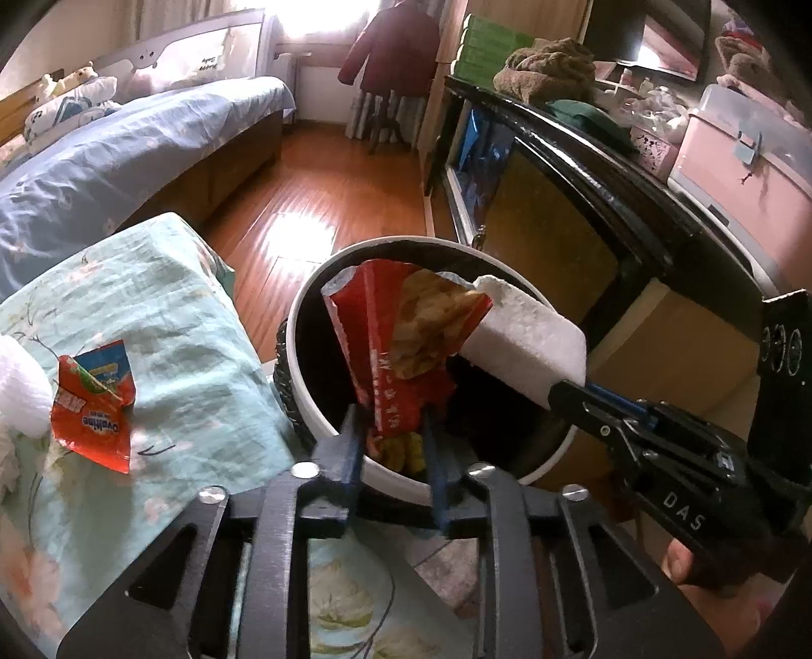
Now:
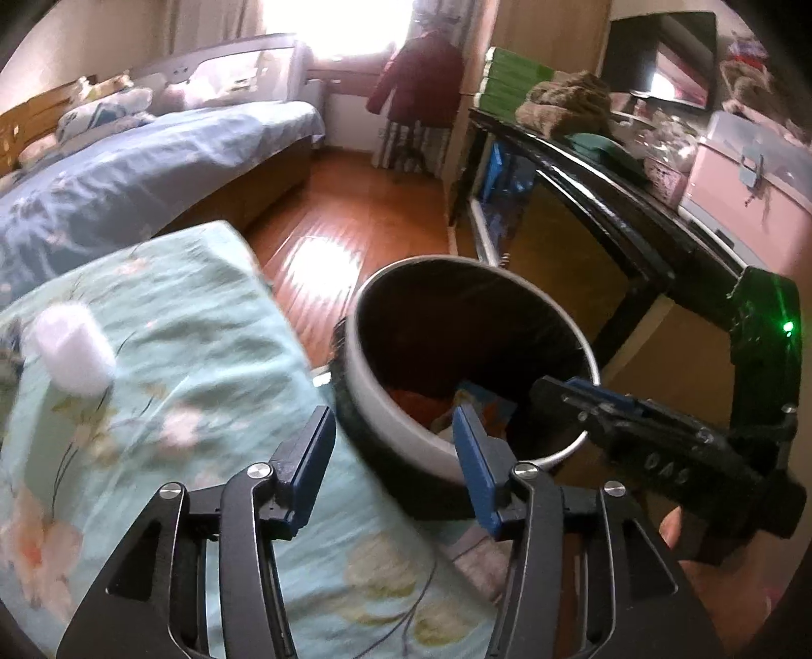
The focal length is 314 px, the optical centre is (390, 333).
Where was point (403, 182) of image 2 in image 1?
[377, 153]
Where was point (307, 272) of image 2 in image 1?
[280, 249]
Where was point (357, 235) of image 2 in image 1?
[330, 208]
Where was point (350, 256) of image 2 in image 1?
[324, 230]
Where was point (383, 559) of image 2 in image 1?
[335, 589]
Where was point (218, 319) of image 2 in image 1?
[160, 326]
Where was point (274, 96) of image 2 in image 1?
[242, 72]
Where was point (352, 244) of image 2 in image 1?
[325, 217]
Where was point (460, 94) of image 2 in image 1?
[436, 62]
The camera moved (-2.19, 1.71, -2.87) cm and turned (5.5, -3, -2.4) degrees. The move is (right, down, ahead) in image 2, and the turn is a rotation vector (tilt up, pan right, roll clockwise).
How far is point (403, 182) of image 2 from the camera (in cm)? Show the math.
Same point in image 1: (377, 153)
Lens distortion: too large to triangulate
Estimated depth ≈ 196.9 cm
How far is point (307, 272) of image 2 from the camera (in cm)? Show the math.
Same point in image 1: (280, 249)
Lens distortion: small
Corrected for the turn = (280, 249) rotated by (-5.5, 3, 2.4) degrees = (303, 278)
Parallax in y = 278 - 272 = 6 px, too small to triangulate
Estimated depth ≈ 110.2 cm
